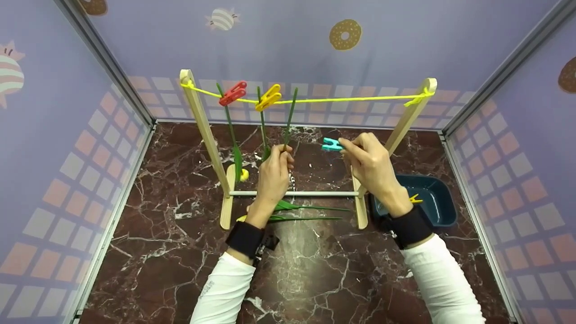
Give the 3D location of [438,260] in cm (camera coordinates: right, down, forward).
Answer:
(25.6, 16.2, 40.7)

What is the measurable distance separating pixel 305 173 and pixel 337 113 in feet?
0.92

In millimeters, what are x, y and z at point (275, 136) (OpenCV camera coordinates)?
(-57, -114, 902)

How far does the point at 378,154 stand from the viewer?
41.2 centimetres

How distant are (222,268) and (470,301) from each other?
0.42 m

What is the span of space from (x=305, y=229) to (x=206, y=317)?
0.38m

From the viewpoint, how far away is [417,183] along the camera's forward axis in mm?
817

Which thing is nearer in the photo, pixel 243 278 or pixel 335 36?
pixel 243 278

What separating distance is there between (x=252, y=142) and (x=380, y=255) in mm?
573

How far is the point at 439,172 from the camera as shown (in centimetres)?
85.1

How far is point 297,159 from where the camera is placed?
855mm

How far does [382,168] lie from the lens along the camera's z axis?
0.42m

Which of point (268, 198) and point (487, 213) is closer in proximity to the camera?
point (268, 198)

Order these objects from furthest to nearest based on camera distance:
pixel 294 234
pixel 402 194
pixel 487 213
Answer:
pixel 487 213 → pixel 294 234 → pixel 402 194

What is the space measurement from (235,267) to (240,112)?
0.64 meters

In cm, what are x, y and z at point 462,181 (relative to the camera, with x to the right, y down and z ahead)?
(65.5, 5.5, 90.0)

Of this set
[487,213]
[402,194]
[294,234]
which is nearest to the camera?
[402,194]

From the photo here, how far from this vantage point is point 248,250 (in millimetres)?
441

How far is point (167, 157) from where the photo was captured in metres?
0.83

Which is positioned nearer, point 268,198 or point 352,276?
point 268,198

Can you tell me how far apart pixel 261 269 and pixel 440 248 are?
0.45 m

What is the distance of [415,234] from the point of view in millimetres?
421

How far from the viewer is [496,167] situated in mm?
764
